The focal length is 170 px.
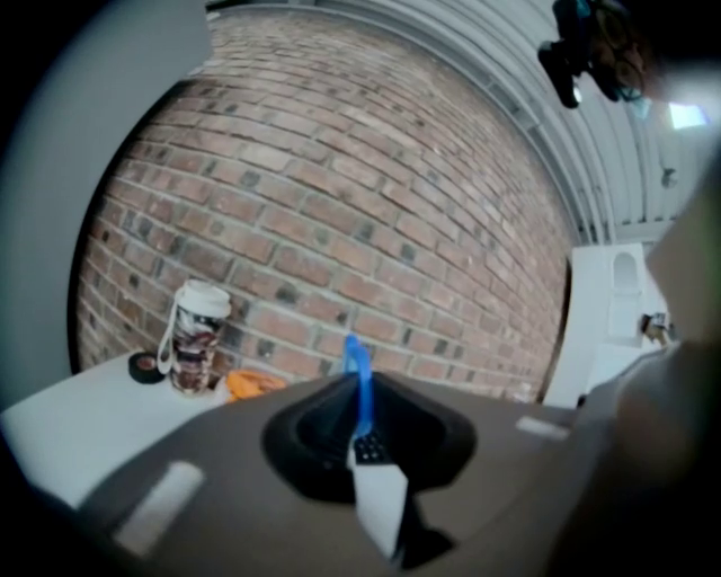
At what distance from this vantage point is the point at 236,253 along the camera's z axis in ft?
0.858

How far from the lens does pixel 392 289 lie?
34.8 centimetres

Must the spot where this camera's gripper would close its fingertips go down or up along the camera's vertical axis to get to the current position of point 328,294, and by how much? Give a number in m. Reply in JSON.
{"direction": "up", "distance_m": 0.043}

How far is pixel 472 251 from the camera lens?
418mm

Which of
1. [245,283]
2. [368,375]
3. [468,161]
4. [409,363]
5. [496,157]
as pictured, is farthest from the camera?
[496,157]

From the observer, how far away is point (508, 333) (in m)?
0.493

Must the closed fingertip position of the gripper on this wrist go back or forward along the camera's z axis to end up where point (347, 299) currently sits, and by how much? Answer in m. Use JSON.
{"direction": "forward", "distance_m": 0.212}

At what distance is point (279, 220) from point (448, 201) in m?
0.412

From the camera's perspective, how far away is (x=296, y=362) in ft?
0.971

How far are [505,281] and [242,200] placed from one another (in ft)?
2.471

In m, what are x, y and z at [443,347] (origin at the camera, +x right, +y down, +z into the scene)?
(0.209, 0.150, 0.395)

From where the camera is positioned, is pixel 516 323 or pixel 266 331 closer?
pixel 266 331

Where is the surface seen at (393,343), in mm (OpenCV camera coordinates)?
(70, 117, 352)

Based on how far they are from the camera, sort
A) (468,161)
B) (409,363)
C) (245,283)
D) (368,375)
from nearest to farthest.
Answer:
1. (368,375)
2. (245,283)
3. (409,363)
4. (468,161)

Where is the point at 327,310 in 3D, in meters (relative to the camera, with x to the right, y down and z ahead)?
(-0.063, 0.040, 0.311)

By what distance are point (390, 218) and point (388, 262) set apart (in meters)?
0.096

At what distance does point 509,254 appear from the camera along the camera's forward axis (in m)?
0.482

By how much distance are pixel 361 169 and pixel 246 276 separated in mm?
317

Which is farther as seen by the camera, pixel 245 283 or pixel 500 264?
pixel 500 264

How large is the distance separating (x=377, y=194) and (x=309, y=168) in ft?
0.499

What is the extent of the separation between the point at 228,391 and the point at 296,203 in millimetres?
341

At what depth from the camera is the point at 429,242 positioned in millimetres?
373

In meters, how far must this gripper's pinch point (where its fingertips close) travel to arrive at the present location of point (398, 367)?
0.287

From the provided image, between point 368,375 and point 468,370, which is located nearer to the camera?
point 368,375

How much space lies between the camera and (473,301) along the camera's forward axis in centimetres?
42.3

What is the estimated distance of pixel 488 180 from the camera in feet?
1.479

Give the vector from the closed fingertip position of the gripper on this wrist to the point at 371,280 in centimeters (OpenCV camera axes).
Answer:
(1.2, -7.1, 22.4)
